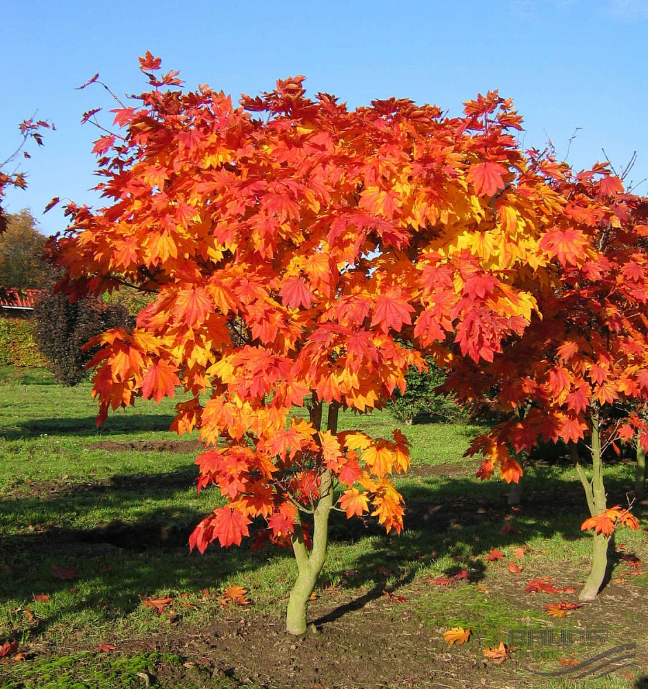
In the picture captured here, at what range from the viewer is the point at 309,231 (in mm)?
3707

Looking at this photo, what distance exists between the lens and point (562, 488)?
10.3 m

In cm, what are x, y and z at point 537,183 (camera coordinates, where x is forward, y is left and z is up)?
(389, -121, 91)

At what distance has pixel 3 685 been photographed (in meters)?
3.64

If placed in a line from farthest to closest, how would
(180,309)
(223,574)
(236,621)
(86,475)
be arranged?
(86,475) > (223,574) > (236,621) > (180,309)

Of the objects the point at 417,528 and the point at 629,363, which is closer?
the point at 629,363

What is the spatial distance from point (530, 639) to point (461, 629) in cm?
48

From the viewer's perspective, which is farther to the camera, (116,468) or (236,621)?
(116,468)

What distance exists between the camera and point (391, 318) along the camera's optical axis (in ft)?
10.7

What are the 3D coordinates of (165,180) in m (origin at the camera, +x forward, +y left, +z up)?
(3.84, 0.89, 0.91)

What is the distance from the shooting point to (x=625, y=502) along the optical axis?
911cm

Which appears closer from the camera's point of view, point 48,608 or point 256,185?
point 256,185

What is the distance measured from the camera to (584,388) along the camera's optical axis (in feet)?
15.4

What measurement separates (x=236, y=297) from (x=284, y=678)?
220 centimetres

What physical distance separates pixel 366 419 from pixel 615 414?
670 cm

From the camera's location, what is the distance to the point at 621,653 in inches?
176

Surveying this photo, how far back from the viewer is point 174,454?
11.9 m

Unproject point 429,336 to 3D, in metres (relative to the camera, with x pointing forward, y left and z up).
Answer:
(3.28, -0.50, 0.04)

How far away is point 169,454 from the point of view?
1180 centimetres

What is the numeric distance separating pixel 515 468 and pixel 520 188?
210 centimetres

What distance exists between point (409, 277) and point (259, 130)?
1126 millimetres

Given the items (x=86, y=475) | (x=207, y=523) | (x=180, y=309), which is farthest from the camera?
(x=86, y=475)

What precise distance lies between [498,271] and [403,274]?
0.51 m
